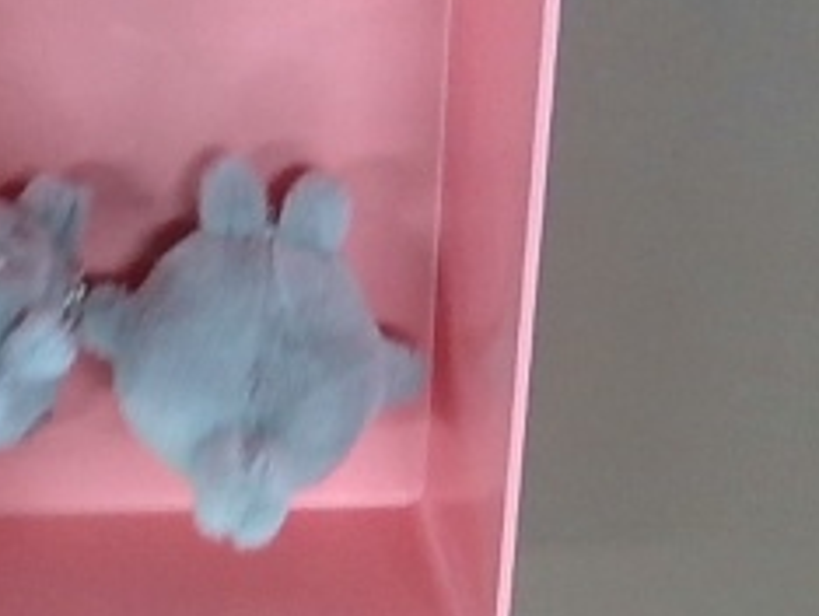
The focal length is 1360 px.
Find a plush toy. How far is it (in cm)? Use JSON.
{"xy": [250, 355], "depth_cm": 44.5}
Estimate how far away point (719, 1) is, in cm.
45.3
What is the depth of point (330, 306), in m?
0.46
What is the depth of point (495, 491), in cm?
42.6
